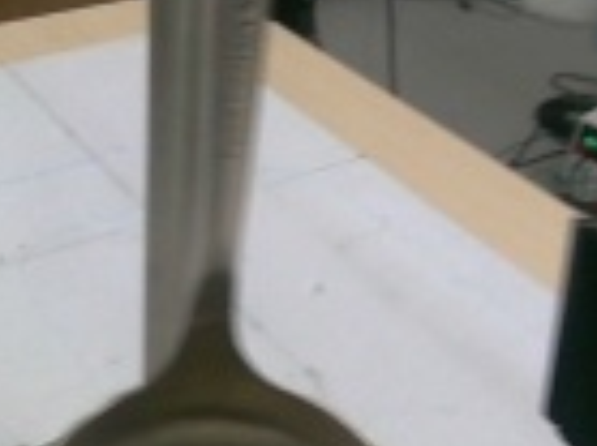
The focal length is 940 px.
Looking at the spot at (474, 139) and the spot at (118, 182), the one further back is the spot at (474, 139).
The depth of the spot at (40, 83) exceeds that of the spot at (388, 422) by 20 cm.
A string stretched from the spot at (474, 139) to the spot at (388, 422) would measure 164 cm.
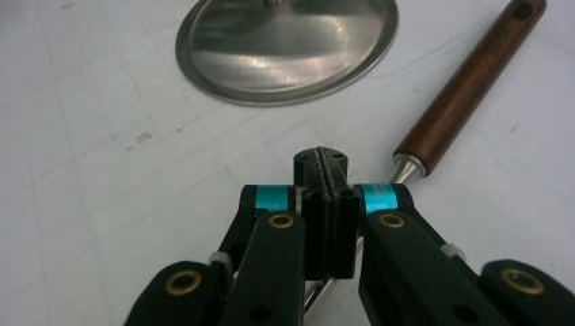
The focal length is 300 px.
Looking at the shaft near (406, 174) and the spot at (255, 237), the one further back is the shaft near (406, 174).
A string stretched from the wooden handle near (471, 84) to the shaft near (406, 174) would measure 5 cm.
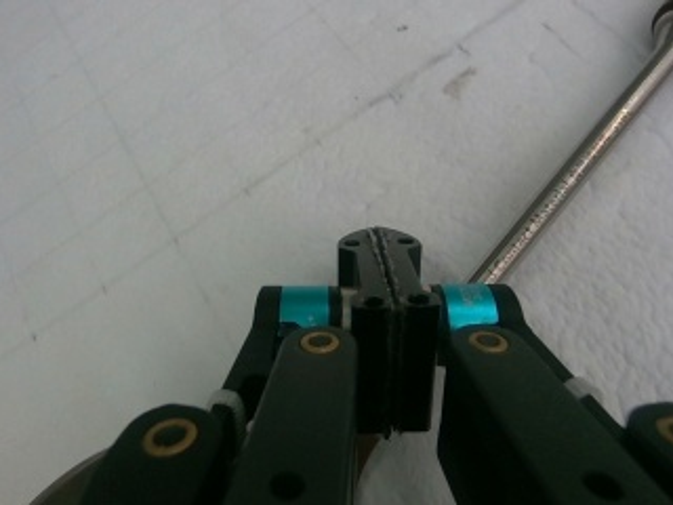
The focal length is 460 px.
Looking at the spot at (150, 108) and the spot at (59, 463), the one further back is the spot at (150, 108).
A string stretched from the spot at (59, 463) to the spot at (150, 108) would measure 10 cm.
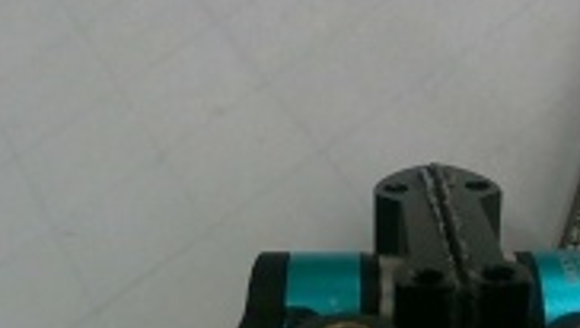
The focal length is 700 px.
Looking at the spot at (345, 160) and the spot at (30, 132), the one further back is the spot at (30, 132).
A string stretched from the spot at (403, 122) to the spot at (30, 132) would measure 7 cm.
